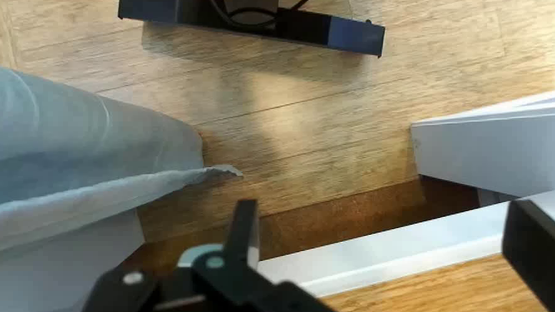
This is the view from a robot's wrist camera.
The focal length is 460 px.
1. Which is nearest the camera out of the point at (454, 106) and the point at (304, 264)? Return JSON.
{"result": "point at (304, 264)"}
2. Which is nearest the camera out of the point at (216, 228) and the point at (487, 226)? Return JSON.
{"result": "point at (487, 226)"}
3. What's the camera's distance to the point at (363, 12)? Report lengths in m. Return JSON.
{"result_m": 1.42}
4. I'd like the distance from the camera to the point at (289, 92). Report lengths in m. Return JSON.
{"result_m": 1.43}
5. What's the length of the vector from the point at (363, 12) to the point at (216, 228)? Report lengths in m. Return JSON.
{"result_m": 0.81}
